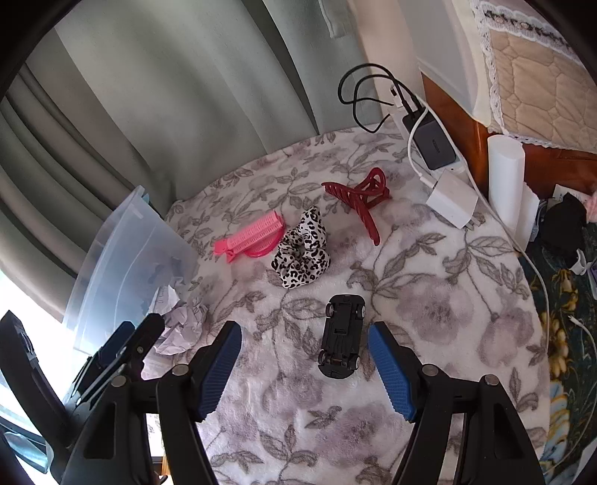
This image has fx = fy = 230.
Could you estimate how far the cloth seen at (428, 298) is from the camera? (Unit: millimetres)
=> 189
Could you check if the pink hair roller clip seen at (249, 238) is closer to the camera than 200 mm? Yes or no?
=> No.
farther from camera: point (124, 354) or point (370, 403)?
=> point (370, 403)
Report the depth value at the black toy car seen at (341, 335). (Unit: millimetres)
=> 188
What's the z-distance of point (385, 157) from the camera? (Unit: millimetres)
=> 310
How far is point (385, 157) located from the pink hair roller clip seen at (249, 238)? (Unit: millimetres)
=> 237
